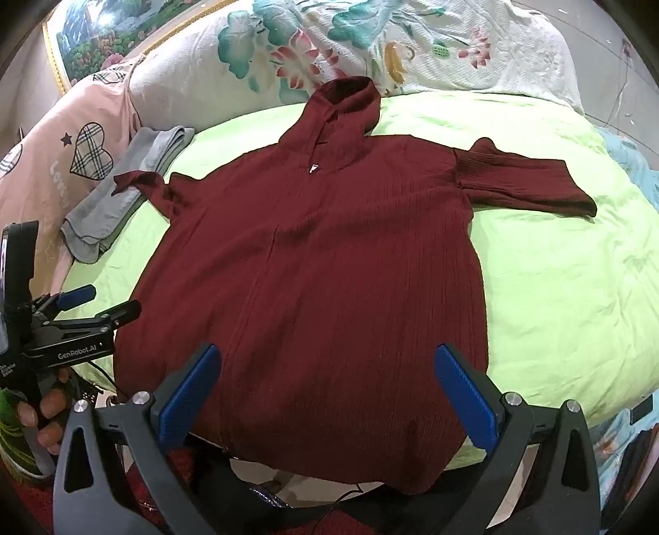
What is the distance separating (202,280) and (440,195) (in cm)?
30.6

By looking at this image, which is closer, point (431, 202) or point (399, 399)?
point (399, 399)

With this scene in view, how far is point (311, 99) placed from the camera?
511 mm

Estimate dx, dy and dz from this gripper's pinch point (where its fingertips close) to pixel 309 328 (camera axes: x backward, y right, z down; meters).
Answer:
(-0.097, -0.015, 0.016)

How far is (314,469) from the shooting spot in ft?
0.493

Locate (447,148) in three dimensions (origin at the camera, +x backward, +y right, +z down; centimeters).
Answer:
(-33.4, 19.3, -19.3)

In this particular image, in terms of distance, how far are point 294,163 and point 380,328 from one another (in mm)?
343

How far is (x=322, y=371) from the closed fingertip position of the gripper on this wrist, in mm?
77

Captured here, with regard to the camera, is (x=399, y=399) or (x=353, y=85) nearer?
(x=399, y=399)

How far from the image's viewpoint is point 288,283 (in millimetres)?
265

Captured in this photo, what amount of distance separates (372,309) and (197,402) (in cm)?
16.5

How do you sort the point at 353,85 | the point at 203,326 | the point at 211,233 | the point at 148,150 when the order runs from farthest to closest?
the point at 148,150
the point at 353,85
the point at 211,233
the point at 203,326

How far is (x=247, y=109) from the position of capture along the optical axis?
23.57 inches

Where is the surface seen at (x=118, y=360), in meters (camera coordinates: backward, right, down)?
(-0.248, -0.288, 0.126)

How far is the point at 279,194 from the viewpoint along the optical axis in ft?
1.227

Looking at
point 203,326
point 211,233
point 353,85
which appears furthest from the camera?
point 353,85

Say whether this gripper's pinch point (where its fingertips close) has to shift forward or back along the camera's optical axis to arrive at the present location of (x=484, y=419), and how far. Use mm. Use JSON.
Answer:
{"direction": "back", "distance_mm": 71}

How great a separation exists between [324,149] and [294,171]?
3.08 inches

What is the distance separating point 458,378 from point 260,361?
0.591 ft

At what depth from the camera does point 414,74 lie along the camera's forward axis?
18.71 inches

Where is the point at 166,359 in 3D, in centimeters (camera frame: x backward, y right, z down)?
(-23.4, -18.1, 10.2)

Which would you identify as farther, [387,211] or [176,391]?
[387,211]

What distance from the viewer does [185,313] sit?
267 mm

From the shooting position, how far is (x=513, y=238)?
0.213 m

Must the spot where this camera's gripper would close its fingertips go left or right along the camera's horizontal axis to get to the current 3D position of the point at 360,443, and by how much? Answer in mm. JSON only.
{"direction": "right", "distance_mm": 24}

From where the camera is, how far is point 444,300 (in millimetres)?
191

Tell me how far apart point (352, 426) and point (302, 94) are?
0.716 m
